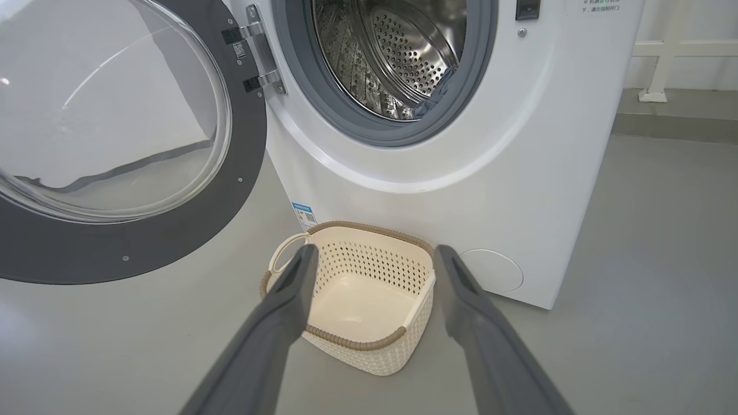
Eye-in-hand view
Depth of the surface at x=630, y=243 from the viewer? 580 millimetres
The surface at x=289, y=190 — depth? 667 millimetres
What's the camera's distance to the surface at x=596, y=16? 241 millimetres
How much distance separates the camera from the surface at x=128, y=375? 547 millimetres
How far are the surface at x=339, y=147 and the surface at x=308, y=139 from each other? 68 millimetres
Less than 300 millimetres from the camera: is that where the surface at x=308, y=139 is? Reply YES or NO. NO
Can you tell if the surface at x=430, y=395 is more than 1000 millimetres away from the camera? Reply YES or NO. NO
